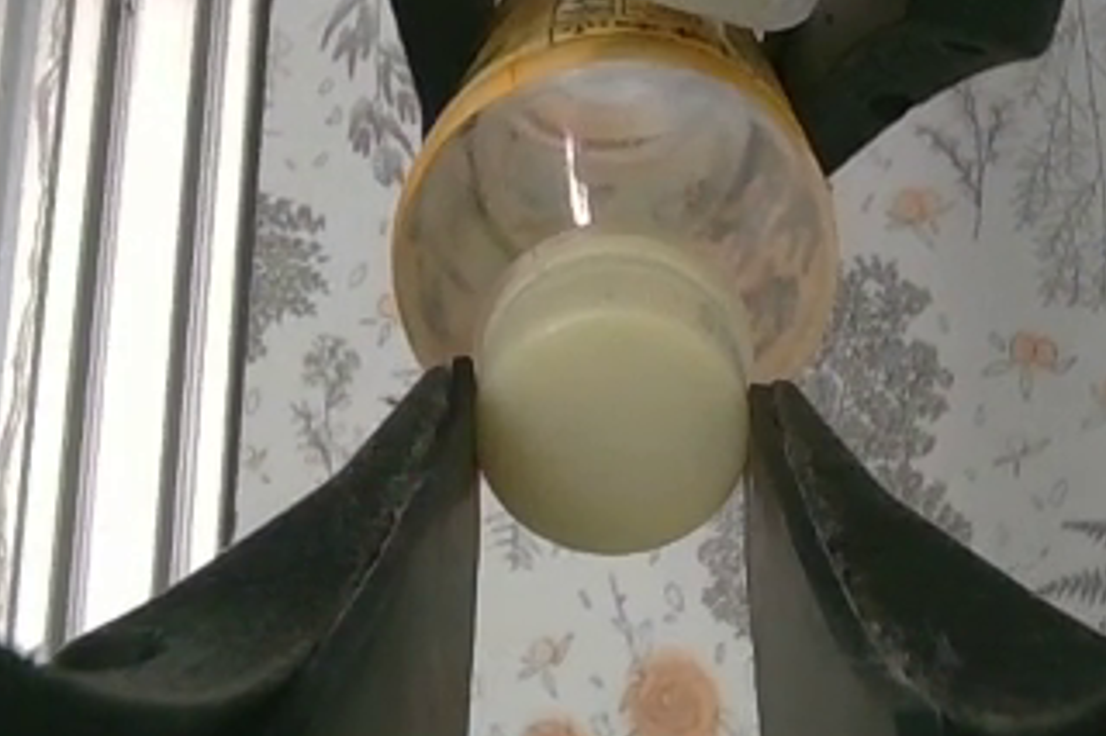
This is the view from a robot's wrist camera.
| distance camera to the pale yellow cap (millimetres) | 135 |
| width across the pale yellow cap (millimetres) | 27 |
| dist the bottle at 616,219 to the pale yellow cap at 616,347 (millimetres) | 30 |
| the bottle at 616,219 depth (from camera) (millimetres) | 163 |
